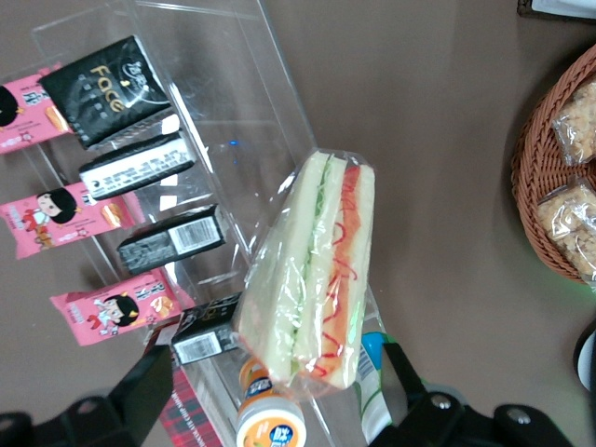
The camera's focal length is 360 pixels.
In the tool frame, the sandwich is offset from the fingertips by 0.015 m to the right, 0.024 m up and 0.039 m forward.
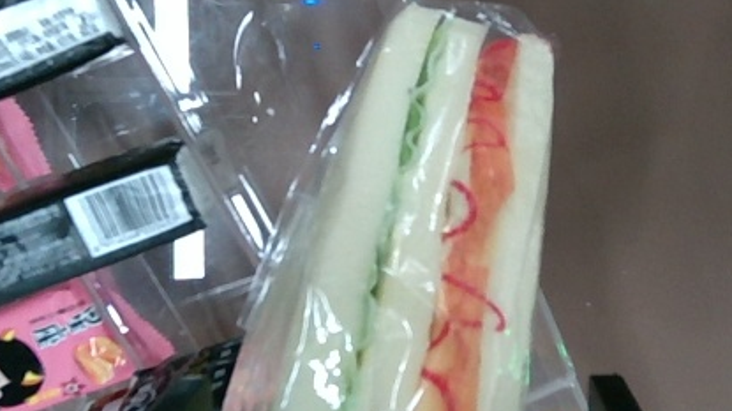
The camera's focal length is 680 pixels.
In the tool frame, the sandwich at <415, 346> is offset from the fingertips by 0.003 m to the right, 0.017 m up and 0.017 m back.
